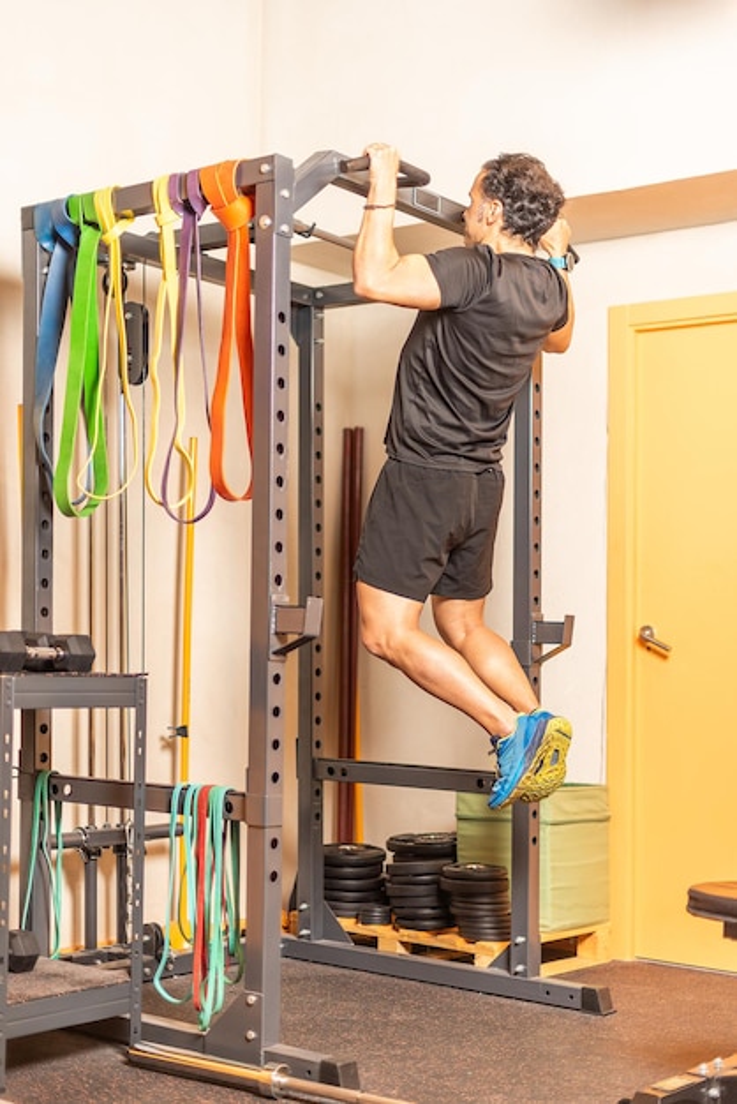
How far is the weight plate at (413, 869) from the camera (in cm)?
471.5
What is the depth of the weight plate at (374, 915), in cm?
483.6
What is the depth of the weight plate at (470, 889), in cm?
452.7
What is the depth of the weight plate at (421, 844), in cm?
479.3
